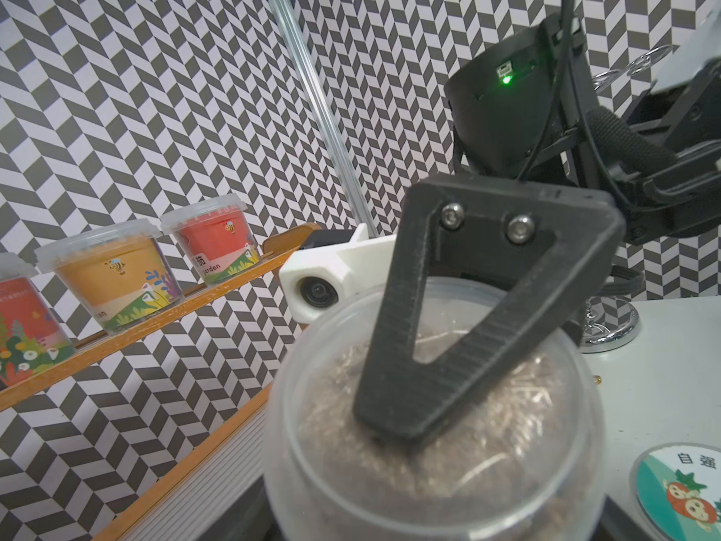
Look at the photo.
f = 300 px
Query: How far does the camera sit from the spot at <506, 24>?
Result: 483mm or so.
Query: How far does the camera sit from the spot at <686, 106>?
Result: 128mm or so.
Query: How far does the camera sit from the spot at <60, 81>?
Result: 463mm or so.
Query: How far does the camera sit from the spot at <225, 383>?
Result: 547mm or so.
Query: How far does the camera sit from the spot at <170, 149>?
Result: 536mm or so.
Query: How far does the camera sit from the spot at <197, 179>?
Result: 559mm or so.
